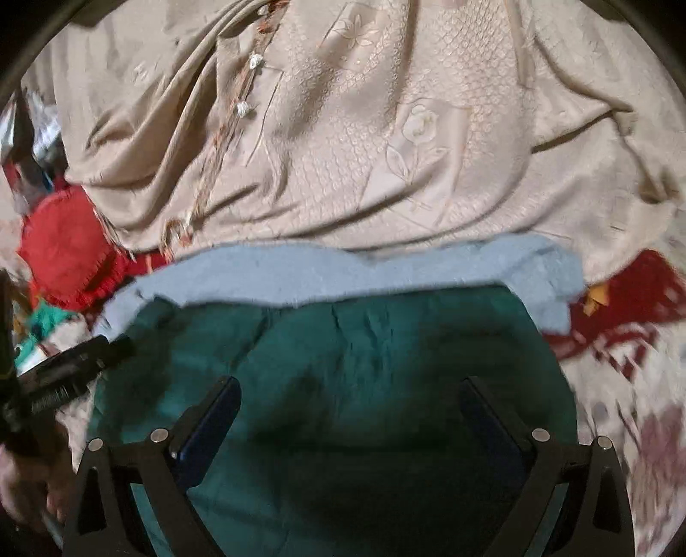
Which one's nearer, the blue towel @ (x=343, y=270) or the surface at (x=133, y=229)? Answer: The blue towel @ (x=343, y=270).
is the surface at (x=275, y=137) behind the surface at (x=155, y=273) depth-wise
Write 1 for yes and 0 for no. Answer: 0
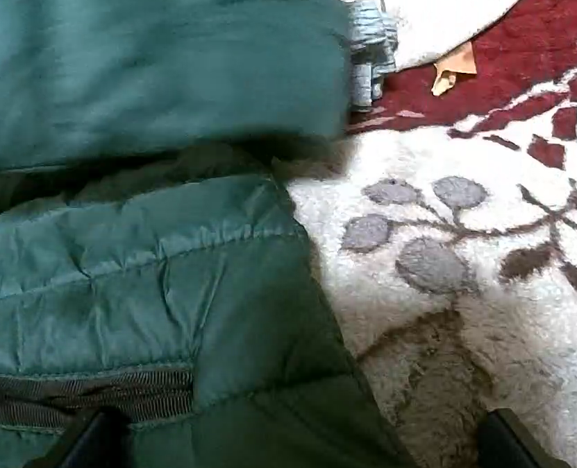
Which one's nearer, the surface at (x=391, y=135) or the surface at (x=517, y=455)? Answer: The surface at (x=517, y=455).
is the zipped pocket @ (x=46, y=395) behind the surface at (x=28, y=205) depth-wise
Write 1 for yes and 0 for no. Answer: 0
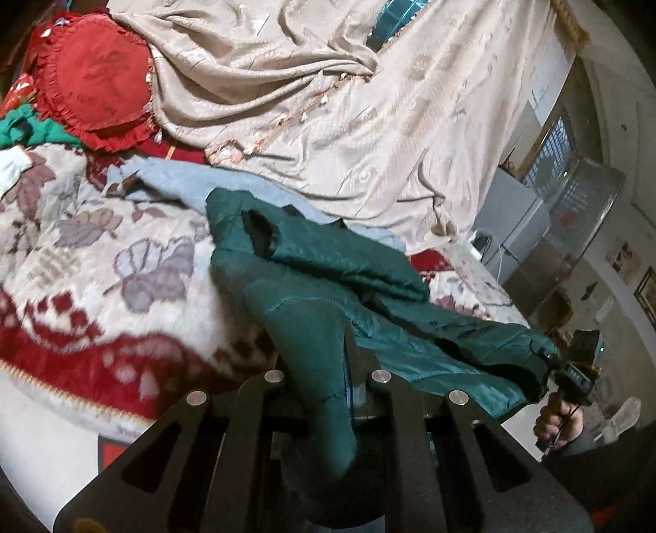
Which one's nearer, the surface at (x=406, y=105) or the surface at (x=485, y=200)? Answer: The surface at (x=406, y=105).
is the surface at (x=459, y=153) behind the surface at (x=164, y=392) depth-wise
Write 1 for yes and 0 for no. Answer: 1
